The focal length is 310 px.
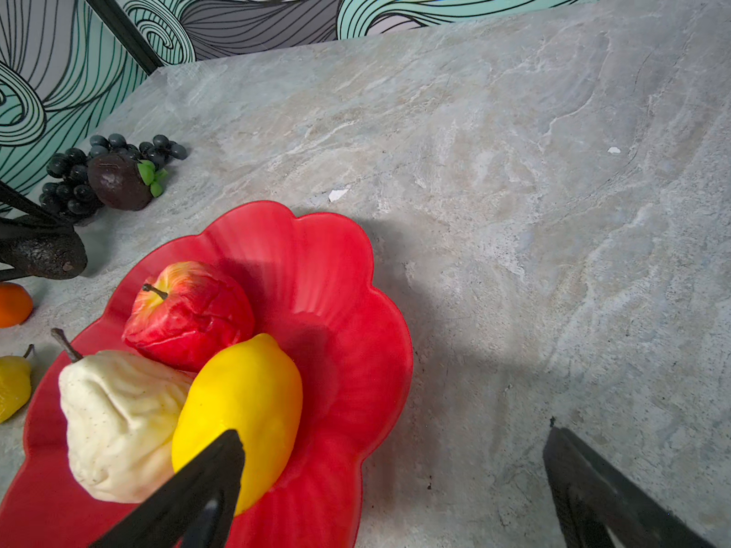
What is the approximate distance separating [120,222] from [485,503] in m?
0.478

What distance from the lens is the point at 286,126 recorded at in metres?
0.410

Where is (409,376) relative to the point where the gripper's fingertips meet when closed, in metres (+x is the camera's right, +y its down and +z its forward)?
(0.015, -0.001, 0.058)

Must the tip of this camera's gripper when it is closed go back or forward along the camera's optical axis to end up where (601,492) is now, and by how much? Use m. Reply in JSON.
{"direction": "back", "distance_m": 0.027}

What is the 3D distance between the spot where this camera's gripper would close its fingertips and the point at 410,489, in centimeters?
10.2

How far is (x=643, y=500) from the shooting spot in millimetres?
63

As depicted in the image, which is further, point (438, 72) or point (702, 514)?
point (438, 72)

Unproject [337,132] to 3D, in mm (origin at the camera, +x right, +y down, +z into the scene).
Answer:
(-31, -158, 369)

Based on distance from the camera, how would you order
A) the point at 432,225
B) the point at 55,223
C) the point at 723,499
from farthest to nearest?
the point at 55,223 > the point at 432,225 > the point at 723,499

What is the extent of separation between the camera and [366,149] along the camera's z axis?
1.105 ft

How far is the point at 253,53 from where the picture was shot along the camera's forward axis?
604 mm

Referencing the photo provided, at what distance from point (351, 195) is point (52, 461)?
0.271 meters

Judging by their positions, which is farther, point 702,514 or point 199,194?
point 199,194

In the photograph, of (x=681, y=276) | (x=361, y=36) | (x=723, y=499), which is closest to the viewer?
(x=723, y=499)

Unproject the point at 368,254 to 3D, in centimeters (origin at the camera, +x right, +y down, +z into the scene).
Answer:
(0.3, -1.2, 19.7)

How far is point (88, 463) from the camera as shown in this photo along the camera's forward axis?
173 mm

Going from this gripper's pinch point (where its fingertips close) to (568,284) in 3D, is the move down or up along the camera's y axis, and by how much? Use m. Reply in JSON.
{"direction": "up", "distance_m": 0.042}

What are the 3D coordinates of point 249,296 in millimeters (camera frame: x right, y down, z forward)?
(-96, 18, 270)

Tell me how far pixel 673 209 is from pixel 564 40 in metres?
0.243

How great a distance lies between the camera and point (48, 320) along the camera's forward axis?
1.167 feet

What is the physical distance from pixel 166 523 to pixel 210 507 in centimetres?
2.0

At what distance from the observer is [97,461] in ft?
0.565

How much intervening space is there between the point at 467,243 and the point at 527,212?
0.053 meters

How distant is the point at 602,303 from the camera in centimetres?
18.5

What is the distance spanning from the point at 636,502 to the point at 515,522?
0.115m

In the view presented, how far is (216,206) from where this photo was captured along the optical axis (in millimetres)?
368

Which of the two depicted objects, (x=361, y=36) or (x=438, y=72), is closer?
(x=438, y=72)
